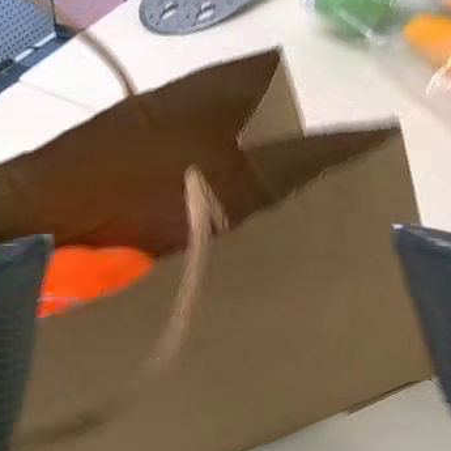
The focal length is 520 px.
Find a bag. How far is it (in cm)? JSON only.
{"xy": [318, 199], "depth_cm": 14.7}
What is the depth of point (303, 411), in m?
0.241
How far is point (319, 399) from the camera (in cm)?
23.7
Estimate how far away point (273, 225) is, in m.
0.149
